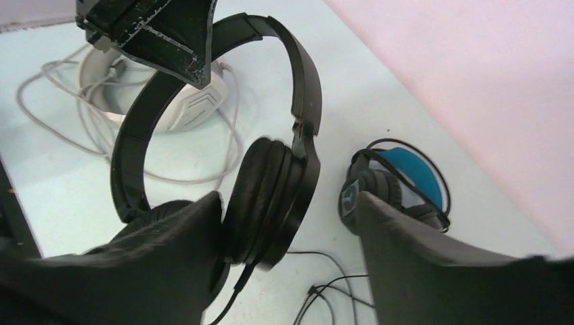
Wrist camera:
<question>To put a marker next to the white headphones at pixel column 196, row 103 on the side nearest the small all-black on-ear headphones at pixel column 376, row 181, should it go on the right or left of the white headphones at pixel column 196, row 103 in the photo?</question>
<answer>right</answer>
<question>In the camera image, which way does the gripper travel when it goes straight from the small all-black on-ear headphones at pixel column 376, row 181 over to the white headphones at pixel column 196, row 103: right or left?</question>
<answer>left</answer>
<question>If you rotated this photo by 180 degrees, would the white headphones at pixel column 196, row 103 be the lower of the two, compared with the small all-black on-ear headphones at pixel column 376, row 181?</question>
<answer>yes</answer>
<question>Treating the image as a 2D array with row 0 at the bottom, is the white headphones at pixel column 196, row 103 in a higher-numbered row than the small all-black on-ear headphones at pixel column 376, row 181?</question>
<answer>yes</answer>
